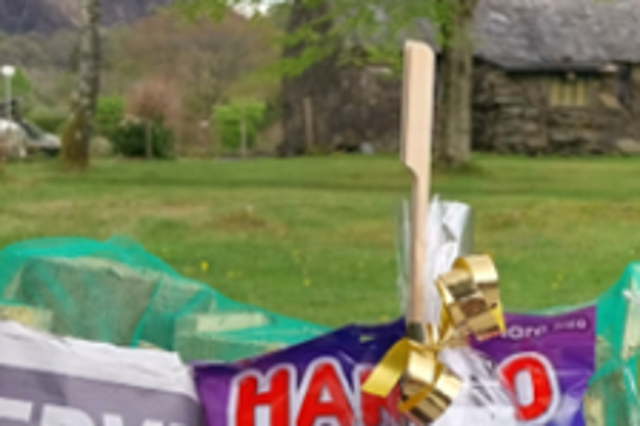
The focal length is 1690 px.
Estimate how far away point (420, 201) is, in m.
0.673
